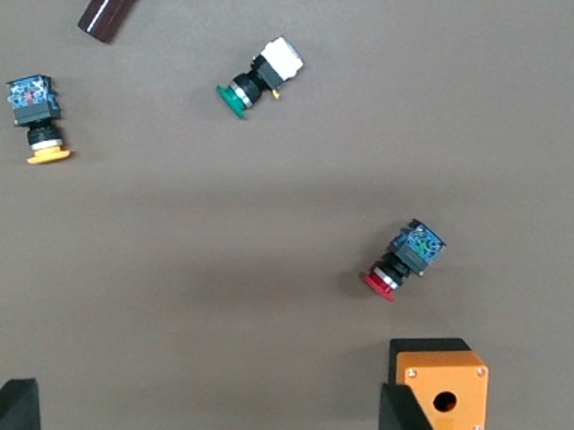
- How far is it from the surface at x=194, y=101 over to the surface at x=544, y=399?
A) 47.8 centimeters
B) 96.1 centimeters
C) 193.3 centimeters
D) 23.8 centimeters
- A)
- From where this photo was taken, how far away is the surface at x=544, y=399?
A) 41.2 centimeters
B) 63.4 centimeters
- B)
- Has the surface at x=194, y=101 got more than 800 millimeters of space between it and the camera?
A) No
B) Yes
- A)
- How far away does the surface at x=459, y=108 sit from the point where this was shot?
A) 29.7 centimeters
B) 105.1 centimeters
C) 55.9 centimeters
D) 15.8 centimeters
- C)
